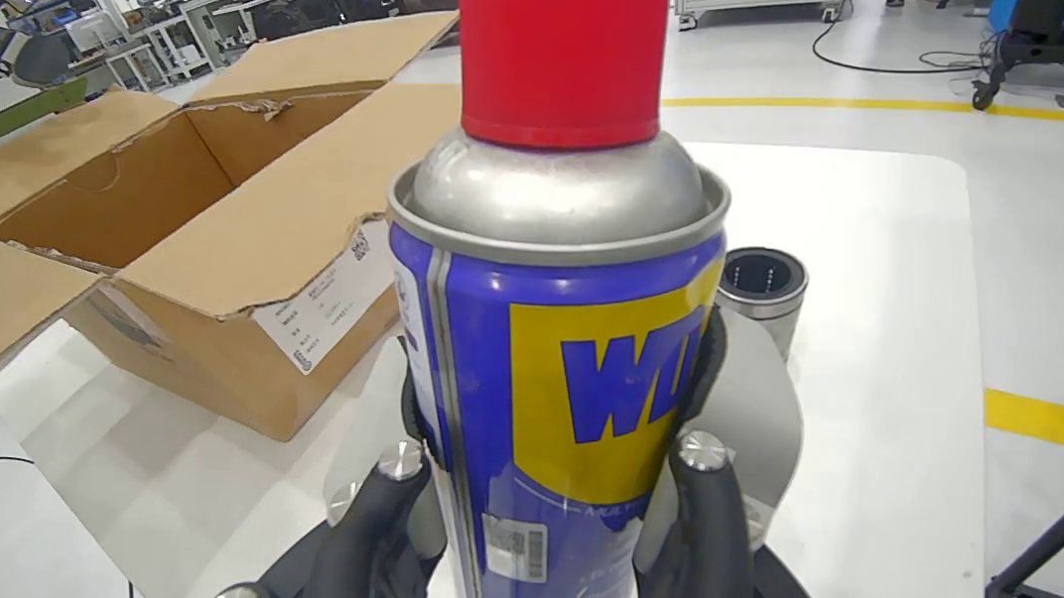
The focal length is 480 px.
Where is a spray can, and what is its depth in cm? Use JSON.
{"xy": [556, 239], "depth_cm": 6.9}
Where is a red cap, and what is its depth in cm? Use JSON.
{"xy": [565, 6], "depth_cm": 6.2}
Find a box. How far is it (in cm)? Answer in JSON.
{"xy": [212, 242], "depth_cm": 22.9}
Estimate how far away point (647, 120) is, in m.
0.073
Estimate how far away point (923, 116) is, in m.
1.725
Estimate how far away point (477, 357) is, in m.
0.078
